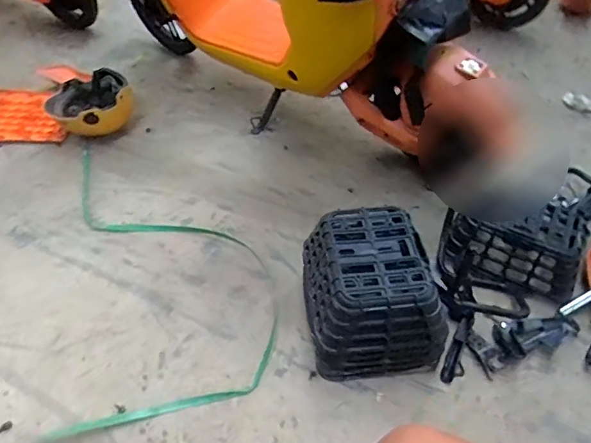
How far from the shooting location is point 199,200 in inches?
56.55

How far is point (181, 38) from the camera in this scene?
6.231 feet

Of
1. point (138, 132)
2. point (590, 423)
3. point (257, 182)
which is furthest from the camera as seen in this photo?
point (138, 132)

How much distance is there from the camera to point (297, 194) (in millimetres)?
1424

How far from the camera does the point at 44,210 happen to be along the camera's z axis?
1348 mm

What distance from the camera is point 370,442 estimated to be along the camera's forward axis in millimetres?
945

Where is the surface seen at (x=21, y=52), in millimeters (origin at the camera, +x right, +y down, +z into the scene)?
(-1112, -688, 2027)

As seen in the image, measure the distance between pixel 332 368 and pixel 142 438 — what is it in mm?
392

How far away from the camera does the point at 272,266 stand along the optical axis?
4.170 ft

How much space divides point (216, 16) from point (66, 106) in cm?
55.7

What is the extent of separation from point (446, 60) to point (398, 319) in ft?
2.377

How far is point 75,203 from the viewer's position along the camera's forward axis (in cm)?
136.4

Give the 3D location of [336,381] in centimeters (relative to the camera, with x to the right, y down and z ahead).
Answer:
(8.6, 33.2, 103.4)

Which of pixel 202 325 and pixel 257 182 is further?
pixel 257 182

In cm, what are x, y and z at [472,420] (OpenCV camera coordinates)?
(35.5, 39.9, 100.0)

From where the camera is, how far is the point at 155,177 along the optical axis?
4.837ft

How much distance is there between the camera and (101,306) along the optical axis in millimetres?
1166

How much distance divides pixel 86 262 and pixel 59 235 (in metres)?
0.120

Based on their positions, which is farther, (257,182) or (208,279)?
(257,182)

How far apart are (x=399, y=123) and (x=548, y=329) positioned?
0.633m

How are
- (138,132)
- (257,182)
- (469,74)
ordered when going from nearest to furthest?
1. (469,74)
2. (257,182)
3. (138,132)

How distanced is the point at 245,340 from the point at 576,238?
846 millimetres

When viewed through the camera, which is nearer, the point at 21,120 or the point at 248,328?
the point at 248,328
